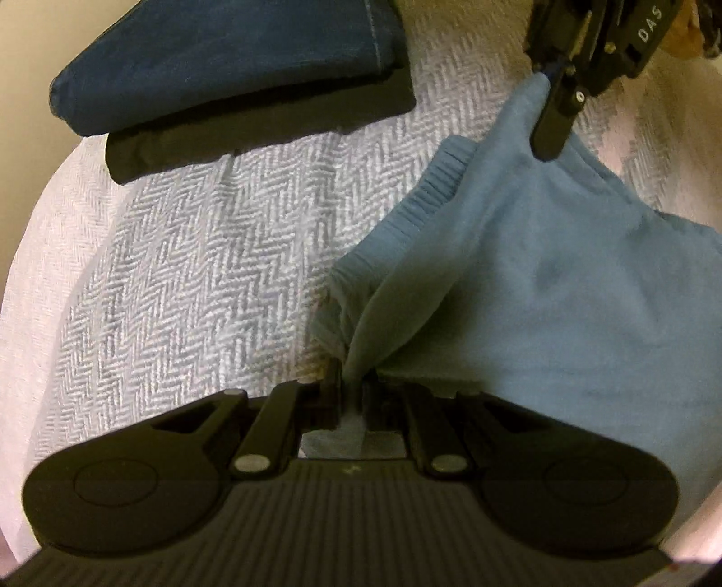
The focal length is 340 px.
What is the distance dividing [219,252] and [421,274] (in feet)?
0.469

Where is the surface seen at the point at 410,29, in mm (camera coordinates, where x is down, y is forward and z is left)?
(-220, 219, -46)

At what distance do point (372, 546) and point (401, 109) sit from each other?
8.77 inches

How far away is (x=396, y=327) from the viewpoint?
0.478 feet

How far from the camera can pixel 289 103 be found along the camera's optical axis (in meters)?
0.189

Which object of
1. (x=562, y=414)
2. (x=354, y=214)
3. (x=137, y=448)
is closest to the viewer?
(x=137, y=448)

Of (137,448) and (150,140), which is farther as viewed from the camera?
(150,140)

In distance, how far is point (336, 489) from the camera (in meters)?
0.054

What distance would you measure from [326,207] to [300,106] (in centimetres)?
7.1

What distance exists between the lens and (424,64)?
212mm

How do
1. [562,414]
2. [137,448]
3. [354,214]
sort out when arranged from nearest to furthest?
1. [137,448]
2. [562,414]
3. [354,214]

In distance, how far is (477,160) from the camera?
158 millimetres

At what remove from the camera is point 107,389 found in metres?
0.221

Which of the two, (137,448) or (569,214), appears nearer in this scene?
(137,448)

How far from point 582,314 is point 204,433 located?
0.182 metres

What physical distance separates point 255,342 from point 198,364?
0.050m

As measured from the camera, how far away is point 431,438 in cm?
6.9

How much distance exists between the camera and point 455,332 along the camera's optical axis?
0.513 feet

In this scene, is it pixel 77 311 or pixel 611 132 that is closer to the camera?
pixel 611 132

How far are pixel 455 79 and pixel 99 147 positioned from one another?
0.355m

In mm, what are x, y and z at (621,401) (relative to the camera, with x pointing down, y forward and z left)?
(66, 139, -152)

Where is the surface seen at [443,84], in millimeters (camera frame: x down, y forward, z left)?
(-149, 207, -64)

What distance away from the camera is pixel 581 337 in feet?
0.497
